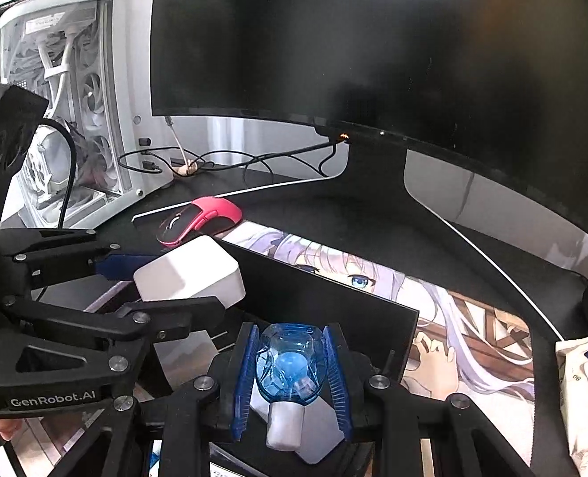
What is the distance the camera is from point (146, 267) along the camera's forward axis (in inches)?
5.61

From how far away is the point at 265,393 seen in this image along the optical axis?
93 mm

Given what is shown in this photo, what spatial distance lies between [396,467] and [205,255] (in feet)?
0.447

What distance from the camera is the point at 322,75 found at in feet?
0.743

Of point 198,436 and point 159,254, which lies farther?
point 159,254

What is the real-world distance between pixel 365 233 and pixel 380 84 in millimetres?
195

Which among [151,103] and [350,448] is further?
[151,103]

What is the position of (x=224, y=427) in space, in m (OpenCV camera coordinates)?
(-0.019, 0.052, 0.060)

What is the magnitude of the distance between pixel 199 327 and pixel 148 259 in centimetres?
5.6

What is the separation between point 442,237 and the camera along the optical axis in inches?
13.37

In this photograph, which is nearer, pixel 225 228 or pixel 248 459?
pixel 248 459

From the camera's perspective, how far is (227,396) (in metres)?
0.071

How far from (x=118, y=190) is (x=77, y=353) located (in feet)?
1.422

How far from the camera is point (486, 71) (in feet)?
0.498

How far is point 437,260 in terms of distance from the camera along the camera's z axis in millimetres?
306

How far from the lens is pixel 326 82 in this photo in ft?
0.751

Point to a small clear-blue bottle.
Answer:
(291, 366)

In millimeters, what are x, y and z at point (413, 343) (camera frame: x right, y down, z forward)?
(105, 90, 208)
